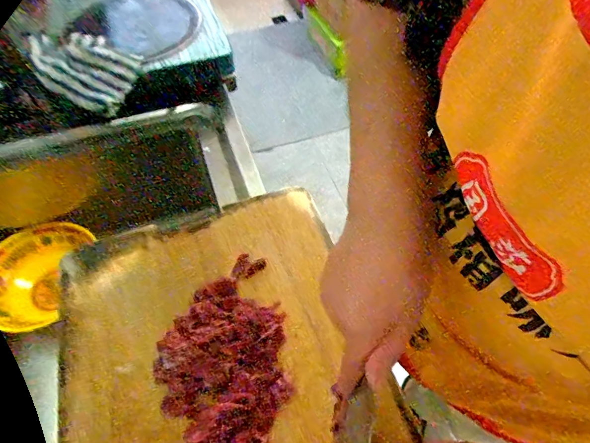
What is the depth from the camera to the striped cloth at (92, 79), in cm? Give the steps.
Edge pixels: (28, 36), (131, 91)
True span across the line of sight ≈ 16.8 cm
Apparent span = √((131 − 28)² + (91 − 36)²) = 117 px
Focal length ≈ 390 px
Depth = focal length × true span ÷ apparent span = 390 × 16.8 ÷ 117 = 56.0 cm
